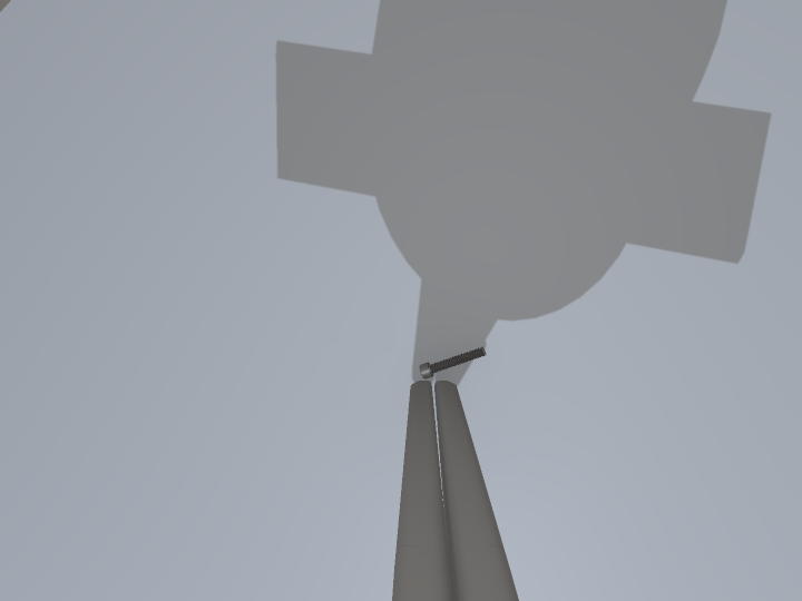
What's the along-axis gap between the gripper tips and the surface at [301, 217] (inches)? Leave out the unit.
1.1
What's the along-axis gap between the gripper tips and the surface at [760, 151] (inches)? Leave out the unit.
0.5
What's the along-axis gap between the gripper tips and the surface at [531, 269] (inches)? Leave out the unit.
0.4
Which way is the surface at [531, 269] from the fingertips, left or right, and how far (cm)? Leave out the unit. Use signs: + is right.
+2.8
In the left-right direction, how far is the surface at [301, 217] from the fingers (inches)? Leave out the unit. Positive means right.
-1.6
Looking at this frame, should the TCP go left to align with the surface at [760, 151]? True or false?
False
